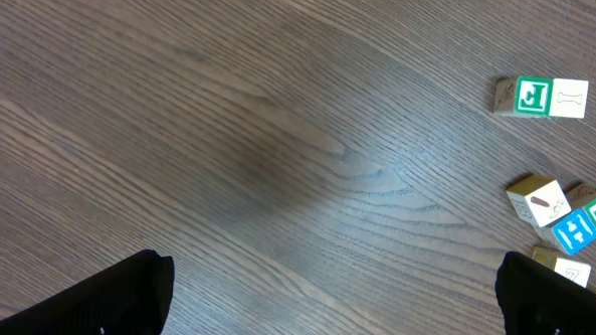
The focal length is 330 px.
how far is the letter cube at (x=537, y=195) off the gripper centerline, left or right?
17.9 centimeters right
How far must the end effector move forward until its tips are level with the letter cube at (x=537, y=195)?
15.7 centimeters
